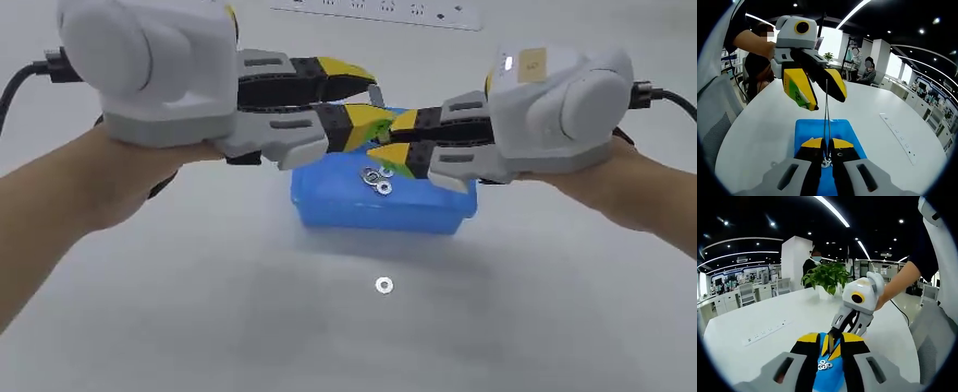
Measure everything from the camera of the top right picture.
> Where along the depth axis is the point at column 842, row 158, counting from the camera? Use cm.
Around 6.2 centimetres.
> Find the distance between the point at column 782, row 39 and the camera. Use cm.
The point at column 782, row 39 sits about 10.3 centimetres away.
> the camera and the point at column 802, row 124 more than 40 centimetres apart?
No.
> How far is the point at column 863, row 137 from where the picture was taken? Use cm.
Its depth is about 22.1 centimetres.
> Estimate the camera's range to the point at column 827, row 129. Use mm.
200 millimetres, roughly.
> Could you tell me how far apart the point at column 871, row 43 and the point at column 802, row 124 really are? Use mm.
My estimate is 5225 millimetres.
